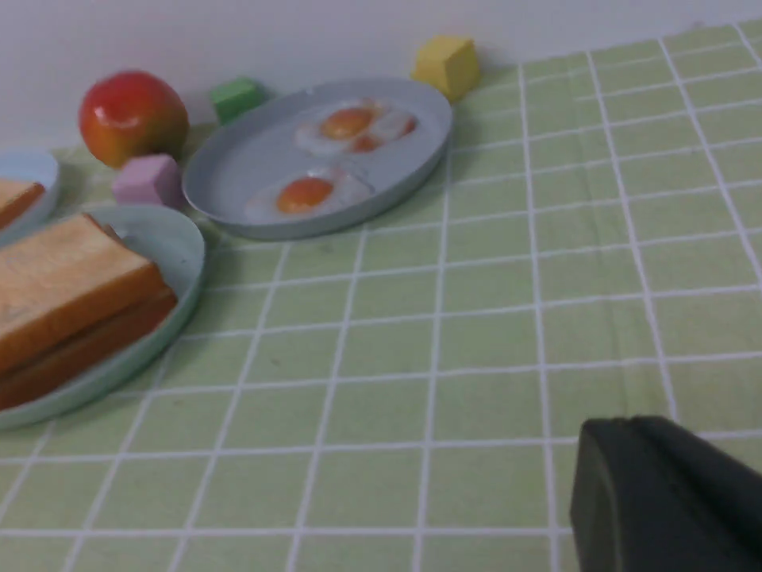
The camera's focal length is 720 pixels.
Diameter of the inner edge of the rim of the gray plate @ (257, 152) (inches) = 7
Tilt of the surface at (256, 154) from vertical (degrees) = 87
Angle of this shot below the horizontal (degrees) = 39
